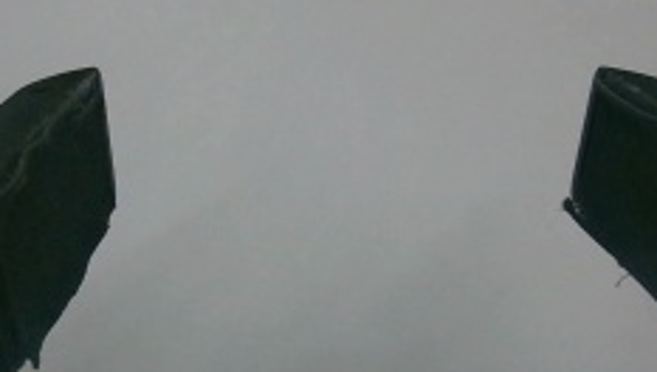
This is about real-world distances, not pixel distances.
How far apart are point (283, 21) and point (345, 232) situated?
0.120 metres

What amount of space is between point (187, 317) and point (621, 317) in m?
0.115

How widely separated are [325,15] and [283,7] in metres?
0.020

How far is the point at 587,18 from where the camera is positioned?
281mm

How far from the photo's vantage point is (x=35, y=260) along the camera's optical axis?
0.075 metres

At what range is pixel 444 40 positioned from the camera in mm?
260

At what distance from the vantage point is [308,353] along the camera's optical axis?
0.513 feet

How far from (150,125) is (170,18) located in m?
0.073

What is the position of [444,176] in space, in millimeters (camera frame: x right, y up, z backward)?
(38, 4, -203)

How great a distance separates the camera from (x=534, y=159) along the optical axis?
0.212m

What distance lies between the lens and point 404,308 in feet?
0.549

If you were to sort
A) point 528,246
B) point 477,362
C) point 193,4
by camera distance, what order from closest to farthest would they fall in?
point 477,362
point 528,246
point 193,4

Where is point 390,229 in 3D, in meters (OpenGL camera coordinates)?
(0.018, -0.013, -0.186)

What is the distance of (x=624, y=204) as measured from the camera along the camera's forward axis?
9.0 cm

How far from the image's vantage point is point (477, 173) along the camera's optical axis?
205 mm

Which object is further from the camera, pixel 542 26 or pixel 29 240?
pixel 542 26

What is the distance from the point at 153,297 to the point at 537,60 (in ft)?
0.592

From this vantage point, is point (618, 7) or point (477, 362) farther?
point (618, 7)

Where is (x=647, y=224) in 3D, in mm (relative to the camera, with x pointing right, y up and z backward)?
(43, -5, -86)

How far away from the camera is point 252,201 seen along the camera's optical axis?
0.621 ft

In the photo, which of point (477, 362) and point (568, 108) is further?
point (568, 108)

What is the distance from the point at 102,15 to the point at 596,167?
0.228 meters

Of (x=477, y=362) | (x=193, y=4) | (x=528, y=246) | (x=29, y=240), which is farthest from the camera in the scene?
(x=193, y=4)
